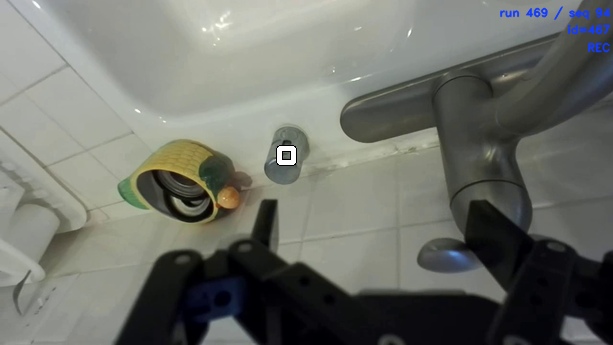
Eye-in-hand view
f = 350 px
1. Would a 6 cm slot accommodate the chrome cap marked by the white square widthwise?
yep
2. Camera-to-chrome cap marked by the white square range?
38.9 cm
